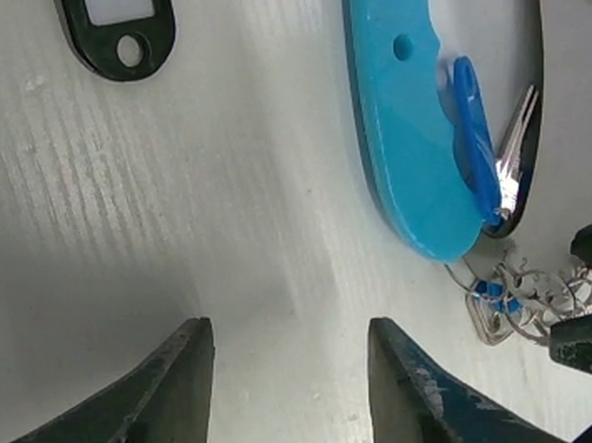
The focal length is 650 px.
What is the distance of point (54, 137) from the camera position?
0.127 m

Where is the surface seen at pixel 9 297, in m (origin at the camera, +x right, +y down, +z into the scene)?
(-0.056, 0.015, 0.125)

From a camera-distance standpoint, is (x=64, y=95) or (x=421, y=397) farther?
(x=64, y=95)

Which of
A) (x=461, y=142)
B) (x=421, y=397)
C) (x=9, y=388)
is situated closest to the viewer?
(x=421, y=397)

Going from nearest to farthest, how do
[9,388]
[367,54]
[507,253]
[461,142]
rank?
[9,388], [367,54], [461,142], [507,253]

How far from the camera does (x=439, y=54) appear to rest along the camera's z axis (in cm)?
18.4

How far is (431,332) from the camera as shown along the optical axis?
19.5 cm

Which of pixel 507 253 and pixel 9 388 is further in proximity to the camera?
pixel 507 253

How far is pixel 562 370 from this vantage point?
23.9cm

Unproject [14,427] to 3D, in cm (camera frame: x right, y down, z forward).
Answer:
(-5.7, 4.1, 12.8)

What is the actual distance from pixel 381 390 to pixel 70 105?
8.2 centimetres

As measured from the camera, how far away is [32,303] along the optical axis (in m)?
0.128

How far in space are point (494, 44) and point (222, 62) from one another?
0.092m

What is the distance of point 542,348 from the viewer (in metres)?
0.230

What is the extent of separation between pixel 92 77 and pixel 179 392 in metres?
0.066

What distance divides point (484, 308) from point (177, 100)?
12.1 cm

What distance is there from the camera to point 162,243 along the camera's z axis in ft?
0.468

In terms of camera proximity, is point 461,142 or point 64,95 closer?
point 64,95

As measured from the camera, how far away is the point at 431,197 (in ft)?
0.569

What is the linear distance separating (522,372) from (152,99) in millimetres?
160

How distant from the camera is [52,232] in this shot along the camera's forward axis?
129mm

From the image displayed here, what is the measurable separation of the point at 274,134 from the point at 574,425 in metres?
0.178

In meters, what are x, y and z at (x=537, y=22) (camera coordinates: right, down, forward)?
(0.076, -0.063, 0.207)
